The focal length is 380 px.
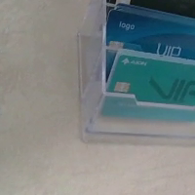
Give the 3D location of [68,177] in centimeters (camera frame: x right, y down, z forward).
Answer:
(-1.9, 5.6, 27.2)

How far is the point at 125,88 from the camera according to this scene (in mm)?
281

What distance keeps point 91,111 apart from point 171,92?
6.3 centimetres

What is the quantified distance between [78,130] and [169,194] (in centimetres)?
8.5

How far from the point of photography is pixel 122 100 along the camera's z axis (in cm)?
28.2

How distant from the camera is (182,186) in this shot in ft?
0.974

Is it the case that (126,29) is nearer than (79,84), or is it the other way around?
(126,29)

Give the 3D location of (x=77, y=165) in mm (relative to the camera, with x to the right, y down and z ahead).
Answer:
(-13, 48, 278)

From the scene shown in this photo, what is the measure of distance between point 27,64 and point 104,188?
109 millimetres

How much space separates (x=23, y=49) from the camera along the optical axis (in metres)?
0.303

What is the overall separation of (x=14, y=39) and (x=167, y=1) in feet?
0.397

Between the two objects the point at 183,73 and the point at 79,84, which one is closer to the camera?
the point at 183,73

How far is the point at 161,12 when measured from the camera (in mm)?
282

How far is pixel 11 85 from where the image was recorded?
0.287 meters

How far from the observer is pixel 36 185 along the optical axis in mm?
263

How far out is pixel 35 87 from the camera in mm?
293

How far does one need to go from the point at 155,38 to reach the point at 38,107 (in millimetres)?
100

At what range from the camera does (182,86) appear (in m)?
0.290

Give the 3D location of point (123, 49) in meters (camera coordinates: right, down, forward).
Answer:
(0.018, -0.034, 0.267)

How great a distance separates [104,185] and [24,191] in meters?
0.055
